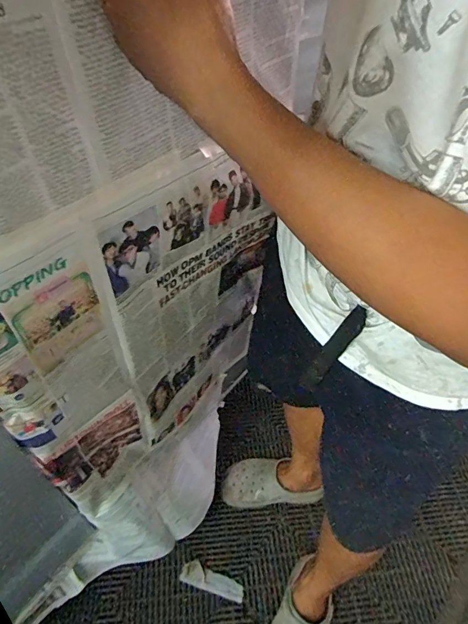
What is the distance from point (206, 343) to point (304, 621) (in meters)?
0.654

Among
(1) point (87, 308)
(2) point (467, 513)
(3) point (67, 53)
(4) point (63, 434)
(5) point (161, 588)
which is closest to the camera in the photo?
(3) point (67, 53)

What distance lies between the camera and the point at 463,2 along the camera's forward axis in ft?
0.545

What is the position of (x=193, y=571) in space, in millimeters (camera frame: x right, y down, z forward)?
(-100, 640, 1025)

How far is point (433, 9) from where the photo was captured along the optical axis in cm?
17.2

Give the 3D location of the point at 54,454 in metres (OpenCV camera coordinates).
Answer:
(-0.221, 0.176, 0.514)

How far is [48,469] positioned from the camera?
0.523 meters

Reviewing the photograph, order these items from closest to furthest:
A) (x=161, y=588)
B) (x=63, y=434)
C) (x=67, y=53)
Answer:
(x=67, y=53), (x=63, y=434), (x=161, y=588)

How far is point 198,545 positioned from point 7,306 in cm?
94.2

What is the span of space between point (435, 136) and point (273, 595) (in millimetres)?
1067

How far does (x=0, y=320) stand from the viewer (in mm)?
355

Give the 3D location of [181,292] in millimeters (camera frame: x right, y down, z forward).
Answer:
(-72, -26, 572)

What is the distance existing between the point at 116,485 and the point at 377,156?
2.124 ft

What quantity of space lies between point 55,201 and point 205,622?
102.2 centimetres

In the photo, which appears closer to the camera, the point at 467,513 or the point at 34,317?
the point at 34,317

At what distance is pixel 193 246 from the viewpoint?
529 millimetres

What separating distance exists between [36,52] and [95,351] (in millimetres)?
295

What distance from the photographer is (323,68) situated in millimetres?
294

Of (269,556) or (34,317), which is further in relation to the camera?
(269,556)

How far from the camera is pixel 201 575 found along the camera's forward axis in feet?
3.351

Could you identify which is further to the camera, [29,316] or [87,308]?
[87,308]

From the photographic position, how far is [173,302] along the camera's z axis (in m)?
0.565

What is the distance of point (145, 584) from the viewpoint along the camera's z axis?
3.305ft
